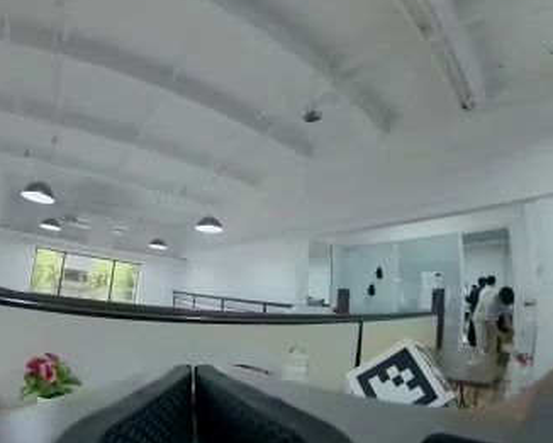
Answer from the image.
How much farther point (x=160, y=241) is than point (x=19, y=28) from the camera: 12.7 ft.
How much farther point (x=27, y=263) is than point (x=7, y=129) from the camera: 3.3 ft.
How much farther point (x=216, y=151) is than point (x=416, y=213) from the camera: 3.0 ft.
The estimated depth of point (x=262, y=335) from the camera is 2.6 ft.
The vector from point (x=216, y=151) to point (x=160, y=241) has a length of 8.2 ft.
